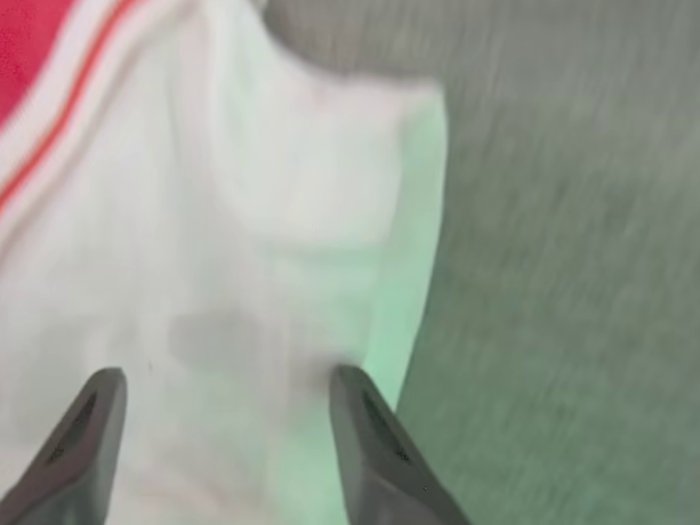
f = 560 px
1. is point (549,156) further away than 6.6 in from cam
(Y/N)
N
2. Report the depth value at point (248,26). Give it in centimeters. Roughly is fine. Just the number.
10
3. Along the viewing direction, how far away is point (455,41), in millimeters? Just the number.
100
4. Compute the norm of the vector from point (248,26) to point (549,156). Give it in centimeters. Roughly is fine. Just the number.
6
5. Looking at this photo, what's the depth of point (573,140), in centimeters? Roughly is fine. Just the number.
10
